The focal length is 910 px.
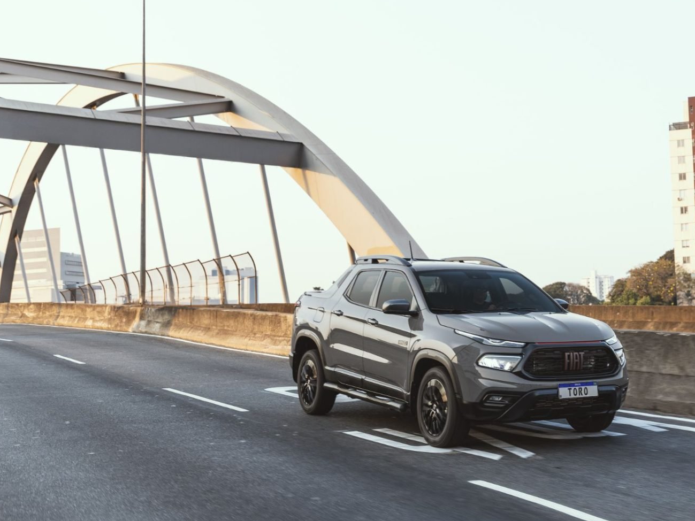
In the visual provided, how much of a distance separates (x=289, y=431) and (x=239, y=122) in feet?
98.8

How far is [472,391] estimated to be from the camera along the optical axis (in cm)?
794

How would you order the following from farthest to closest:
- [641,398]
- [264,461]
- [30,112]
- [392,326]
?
[30,112] > [641,398] > [392,326] > [264,461]

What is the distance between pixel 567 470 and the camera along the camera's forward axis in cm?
716

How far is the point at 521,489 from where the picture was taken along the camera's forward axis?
21.3ft

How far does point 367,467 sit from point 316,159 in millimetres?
29334

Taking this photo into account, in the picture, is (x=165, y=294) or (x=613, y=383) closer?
(x=613, y=383)

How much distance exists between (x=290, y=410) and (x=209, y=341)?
43.8 feet

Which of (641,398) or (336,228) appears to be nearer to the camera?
(641,398)

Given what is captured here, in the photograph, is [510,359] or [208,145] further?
[208,145]

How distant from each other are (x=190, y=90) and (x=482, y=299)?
31.6 m

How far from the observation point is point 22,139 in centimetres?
3384

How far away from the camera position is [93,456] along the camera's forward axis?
26.6 feet

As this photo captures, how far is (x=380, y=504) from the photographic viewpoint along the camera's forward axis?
613 centimetres

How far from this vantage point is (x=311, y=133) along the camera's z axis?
36560 millimetres

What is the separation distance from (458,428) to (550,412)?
823 mm

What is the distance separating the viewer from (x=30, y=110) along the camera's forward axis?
3258 cm

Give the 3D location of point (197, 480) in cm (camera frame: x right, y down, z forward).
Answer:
(-115, 169, 704)

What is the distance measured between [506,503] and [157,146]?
102ft

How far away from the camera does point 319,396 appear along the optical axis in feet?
34.3

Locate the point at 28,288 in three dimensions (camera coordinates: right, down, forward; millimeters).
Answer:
(-19998, 1781, 58045)

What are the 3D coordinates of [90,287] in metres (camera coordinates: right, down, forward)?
(-11.44, 1.22, 41.11)

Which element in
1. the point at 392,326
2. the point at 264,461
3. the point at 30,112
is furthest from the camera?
the point at 30,112
